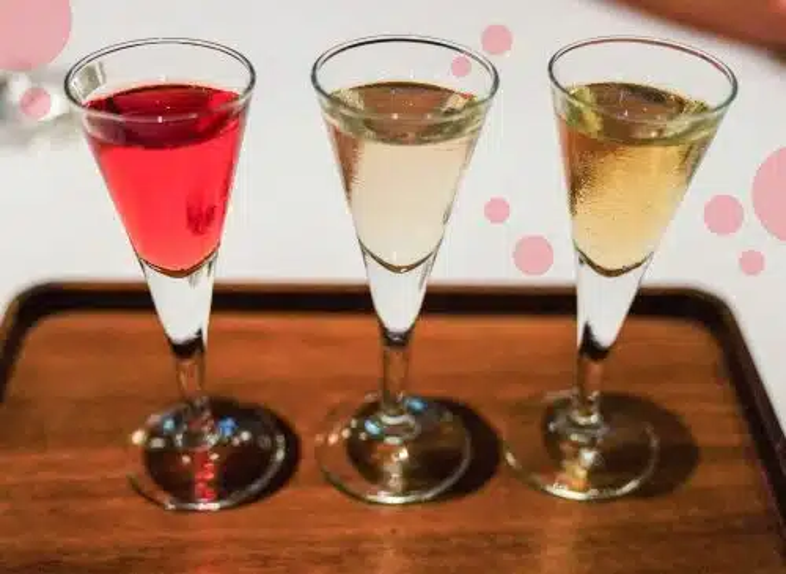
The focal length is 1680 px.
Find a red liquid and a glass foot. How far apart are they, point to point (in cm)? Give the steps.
Red liquid: pixel (168, 167), depth ≈ 48.4 cm
Glass foot: pixel (209, 459), depth ≈ 56.1 cm
Gap in the image plane ≈ 9.2 cm
Depth gap = 56.1 − 48.4 = 7.7 cm
Total distance = √(gap in the image plane² + depth gap²) = √(9.2² + 7.7²) = 12.0 cm
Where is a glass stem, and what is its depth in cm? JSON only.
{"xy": [598, 332], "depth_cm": 55.6}
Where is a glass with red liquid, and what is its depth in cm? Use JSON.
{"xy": [175, 246], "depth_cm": 51.3}
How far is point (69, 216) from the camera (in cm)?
68.9
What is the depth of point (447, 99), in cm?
51.6
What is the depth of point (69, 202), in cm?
69.8
